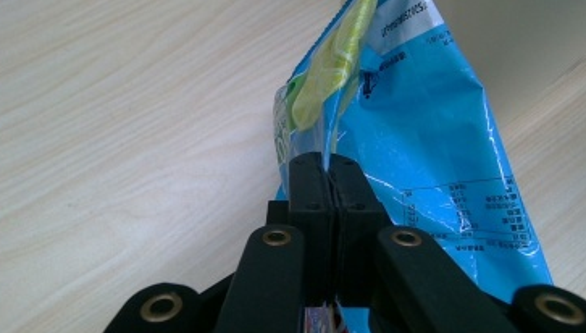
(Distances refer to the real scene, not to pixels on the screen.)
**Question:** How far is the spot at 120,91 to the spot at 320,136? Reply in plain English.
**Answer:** Just about 19.0 centimetres.

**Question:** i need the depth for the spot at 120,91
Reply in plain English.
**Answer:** It's 24.4 centimetres away.

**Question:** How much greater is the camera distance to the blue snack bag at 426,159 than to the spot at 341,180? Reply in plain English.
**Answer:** The gap is 4.5 centimetres.

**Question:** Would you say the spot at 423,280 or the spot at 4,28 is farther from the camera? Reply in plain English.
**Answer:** It's the spot at 4,28.

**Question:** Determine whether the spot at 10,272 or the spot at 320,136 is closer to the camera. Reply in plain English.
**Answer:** The spot at 320,136 is nearer.

